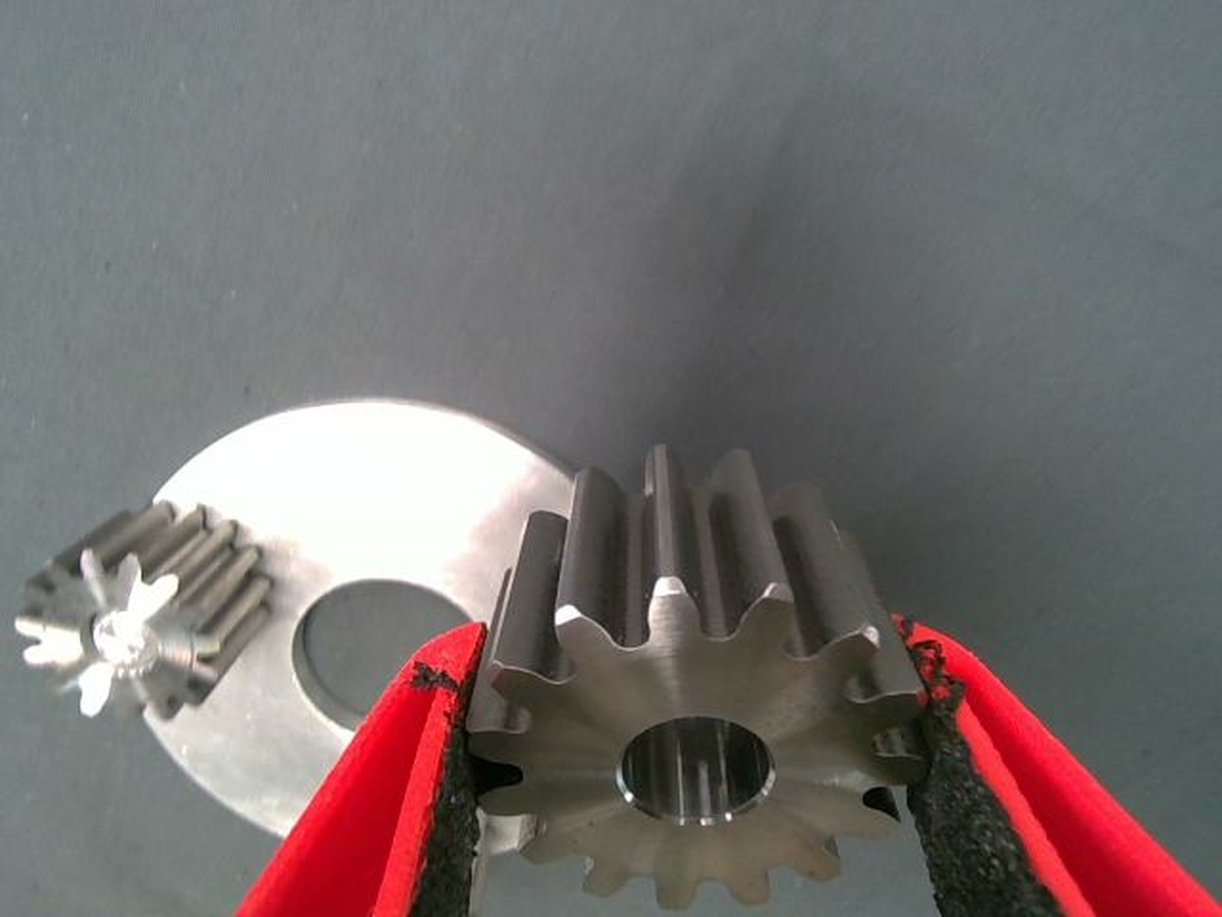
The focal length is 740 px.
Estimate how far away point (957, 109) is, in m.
0.157
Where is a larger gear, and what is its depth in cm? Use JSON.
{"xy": [697, 688], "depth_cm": 7.3}
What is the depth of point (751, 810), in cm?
8.1
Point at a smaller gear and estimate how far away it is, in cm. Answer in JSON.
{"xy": [138, 619], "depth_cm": 15.1}
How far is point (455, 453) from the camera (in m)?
0.173
